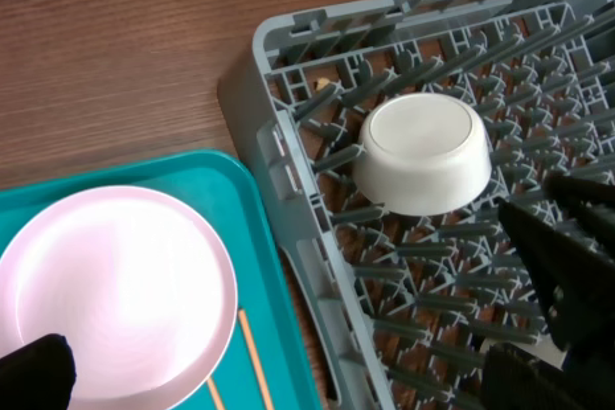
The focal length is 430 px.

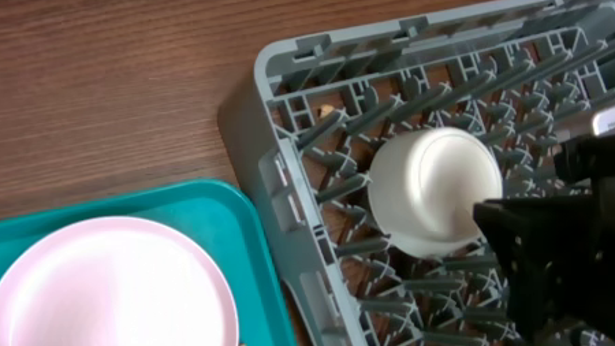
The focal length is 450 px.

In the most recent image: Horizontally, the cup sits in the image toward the right.
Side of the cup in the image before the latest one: right.
